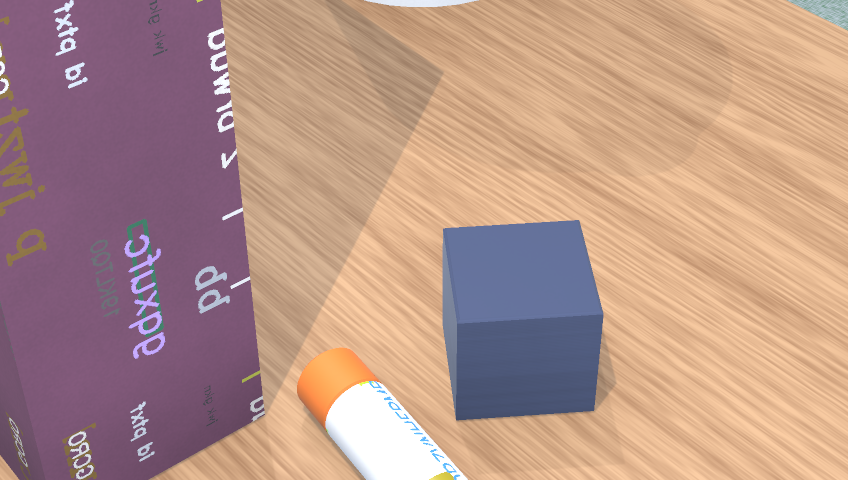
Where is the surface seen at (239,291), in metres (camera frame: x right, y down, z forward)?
(-0.041, 0.011, 0.338)

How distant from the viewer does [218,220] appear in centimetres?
32.2

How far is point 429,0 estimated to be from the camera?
505 mm

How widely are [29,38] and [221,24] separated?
0.133ft

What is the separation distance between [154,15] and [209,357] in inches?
3.57

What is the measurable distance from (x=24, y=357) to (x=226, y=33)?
210 mm

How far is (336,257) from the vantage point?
41.1 cm

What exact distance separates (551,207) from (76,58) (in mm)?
181

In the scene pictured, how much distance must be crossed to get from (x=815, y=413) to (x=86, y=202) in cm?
18.2

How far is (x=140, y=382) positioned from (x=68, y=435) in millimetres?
19

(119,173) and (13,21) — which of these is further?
(119,173)

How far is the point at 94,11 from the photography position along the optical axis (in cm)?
27.4

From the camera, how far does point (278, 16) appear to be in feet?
1.65

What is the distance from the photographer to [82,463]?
0.33 meters

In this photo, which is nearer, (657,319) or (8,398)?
(8,398)

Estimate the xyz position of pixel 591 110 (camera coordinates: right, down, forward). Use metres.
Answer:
(0.051, -0.039, 0.462)

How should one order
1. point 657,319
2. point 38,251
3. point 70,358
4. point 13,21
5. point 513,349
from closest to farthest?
point 13,21 → point 38,251 → point 70,358 → point 513,349 → point 657,319

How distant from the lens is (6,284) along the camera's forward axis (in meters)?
0.29

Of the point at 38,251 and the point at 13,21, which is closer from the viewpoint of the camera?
the point at 13,21

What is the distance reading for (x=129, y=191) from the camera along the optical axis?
0.30 meters

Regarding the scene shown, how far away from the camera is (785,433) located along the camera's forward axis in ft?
1.19

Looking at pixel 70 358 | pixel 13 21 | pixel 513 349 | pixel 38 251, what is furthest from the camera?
pixel 513 349

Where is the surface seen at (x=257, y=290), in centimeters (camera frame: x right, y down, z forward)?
(-4.4, 1.3, 40.1)
